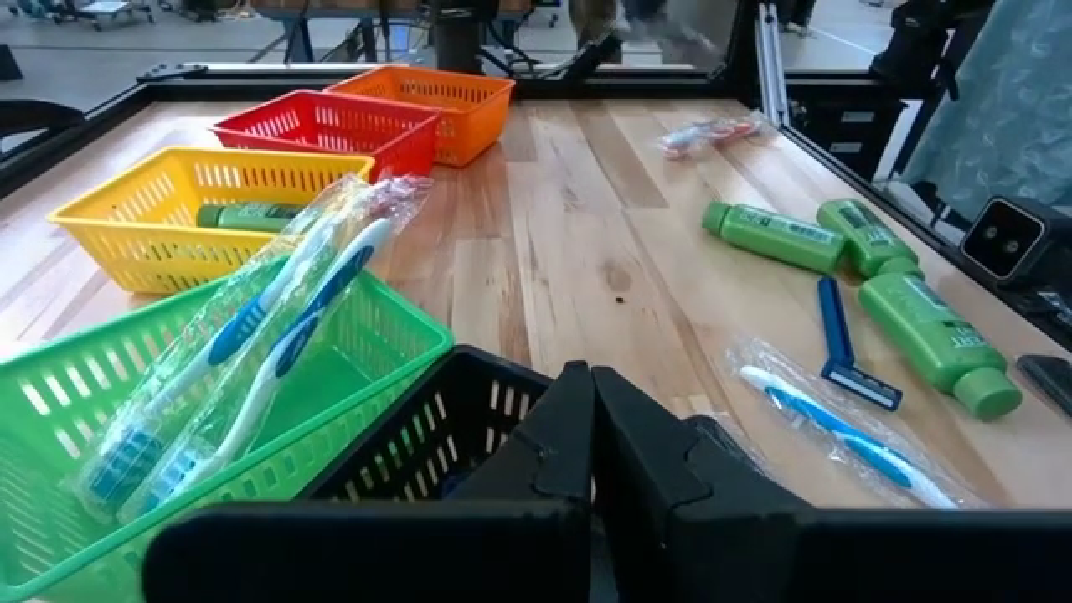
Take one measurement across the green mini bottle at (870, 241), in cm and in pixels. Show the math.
True size ~ 3.8 cm
Edges: (850, 262), (886, 226)
Size in pixels = sqrt((886 - 850)**2 + (262 - 226)**2) = 51 px
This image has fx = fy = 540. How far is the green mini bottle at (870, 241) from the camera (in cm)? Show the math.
Distance from the camera = focal length * true size / size in pixels = 540 * 3.8 / 51 = 40.2 cm
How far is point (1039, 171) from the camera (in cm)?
210.3
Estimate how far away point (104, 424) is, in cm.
23.8
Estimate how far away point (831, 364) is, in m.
0.293
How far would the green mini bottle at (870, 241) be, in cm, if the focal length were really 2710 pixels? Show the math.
Distance from the camera = focal length * true size / size in pixels = 2710 * 3.8 / 51 = 201.9 cm
